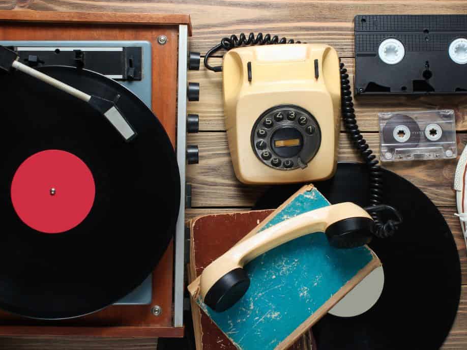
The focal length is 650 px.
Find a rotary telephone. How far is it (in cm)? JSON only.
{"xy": [288, 146], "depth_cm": 78.2}
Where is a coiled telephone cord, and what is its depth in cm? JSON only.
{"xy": [348, 122], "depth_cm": 84.9}
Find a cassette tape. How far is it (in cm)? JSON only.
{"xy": [425, 54], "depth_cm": 86.0}
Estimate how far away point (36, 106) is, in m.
0.676
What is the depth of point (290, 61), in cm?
77.6
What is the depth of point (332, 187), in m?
0.855
